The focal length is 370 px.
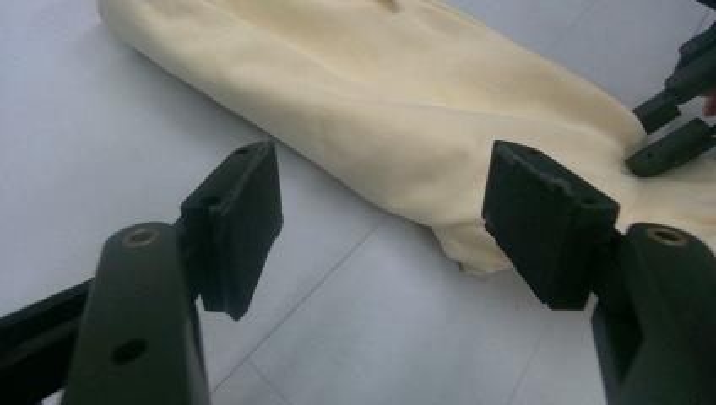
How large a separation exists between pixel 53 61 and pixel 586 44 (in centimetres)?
37.8

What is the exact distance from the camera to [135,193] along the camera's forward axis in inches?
6.45

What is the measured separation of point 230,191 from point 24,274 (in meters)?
0.12

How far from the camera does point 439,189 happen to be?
0.17 meters

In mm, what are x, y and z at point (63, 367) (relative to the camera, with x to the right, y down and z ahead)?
(-52, 29, 64)

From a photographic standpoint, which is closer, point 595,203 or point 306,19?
point 595,203

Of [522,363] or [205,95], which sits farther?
[205,95]

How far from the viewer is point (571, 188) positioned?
3.21 inches

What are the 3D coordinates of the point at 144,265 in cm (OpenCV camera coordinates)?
(-3.9, 1.2, 6.7)

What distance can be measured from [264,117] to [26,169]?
105 mm

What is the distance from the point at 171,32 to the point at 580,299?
0.673ft

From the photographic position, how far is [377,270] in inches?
6.74

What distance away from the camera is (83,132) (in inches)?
6.80

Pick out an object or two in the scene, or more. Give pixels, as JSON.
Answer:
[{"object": "cloth", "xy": [380, 102]}]

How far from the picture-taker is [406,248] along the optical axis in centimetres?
18.0

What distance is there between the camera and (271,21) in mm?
216

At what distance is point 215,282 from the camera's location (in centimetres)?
8.0

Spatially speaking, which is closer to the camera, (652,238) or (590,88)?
(652,238)
